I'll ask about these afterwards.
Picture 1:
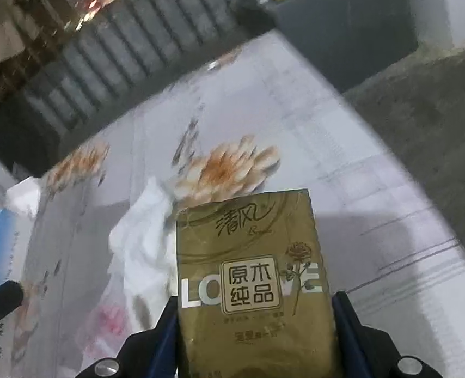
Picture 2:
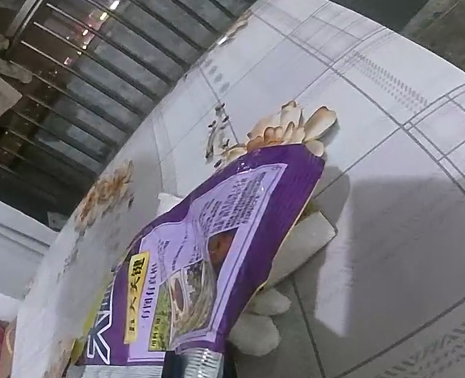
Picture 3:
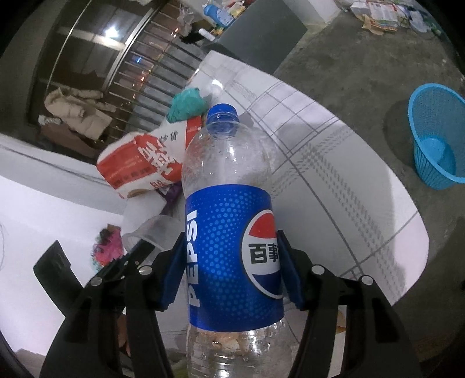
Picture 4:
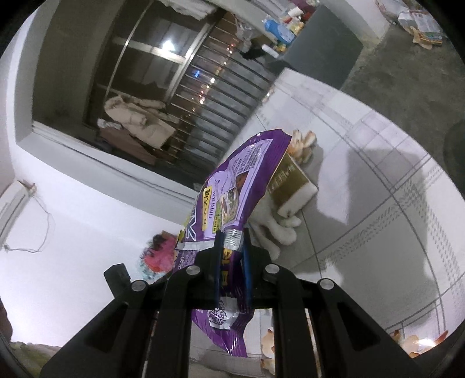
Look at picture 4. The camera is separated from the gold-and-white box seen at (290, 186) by 20.0 centimeters.
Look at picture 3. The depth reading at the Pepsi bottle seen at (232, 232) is 8.4 centimeters.
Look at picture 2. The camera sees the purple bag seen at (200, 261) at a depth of 12.5 centimeters.
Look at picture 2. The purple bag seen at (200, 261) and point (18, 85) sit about 207.3 centimeters from each other.
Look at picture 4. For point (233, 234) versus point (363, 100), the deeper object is point (363, 100).
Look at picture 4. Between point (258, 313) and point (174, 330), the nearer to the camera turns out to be point (174, 330).
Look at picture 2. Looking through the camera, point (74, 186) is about 243.6 centimeters away.
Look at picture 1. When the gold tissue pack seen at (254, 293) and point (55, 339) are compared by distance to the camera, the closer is the gold tissue pack seen at (254, 293).
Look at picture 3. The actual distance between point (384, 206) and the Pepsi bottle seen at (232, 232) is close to 9.0 centimeters.
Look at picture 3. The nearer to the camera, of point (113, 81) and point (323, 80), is point (323, 80).
